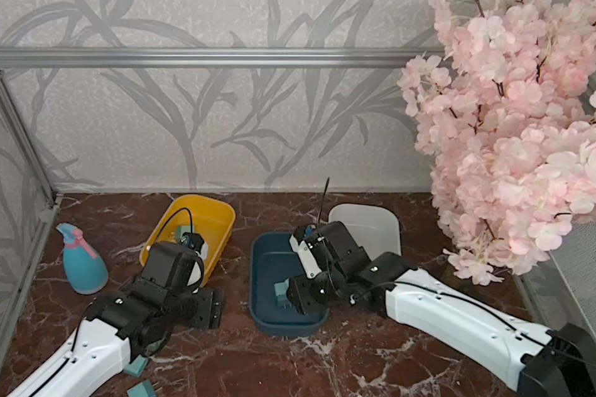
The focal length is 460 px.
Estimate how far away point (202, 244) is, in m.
0.753
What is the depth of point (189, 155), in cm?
119.1
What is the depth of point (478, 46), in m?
0.594
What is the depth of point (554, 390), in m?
0.442
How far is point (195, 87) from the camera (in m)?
1.044
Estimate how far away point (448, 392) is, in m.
0.890
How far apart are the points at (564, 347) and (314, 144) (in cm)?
77.9
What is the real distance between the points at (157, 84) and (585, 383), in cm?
92.4
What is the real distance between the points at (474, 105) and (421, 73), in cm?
9.4
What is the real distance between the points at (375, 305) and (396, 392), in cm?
36.4
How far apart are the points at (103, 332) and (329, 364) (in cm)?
53.4
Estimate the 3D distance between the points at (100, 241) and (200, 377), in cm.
44.2
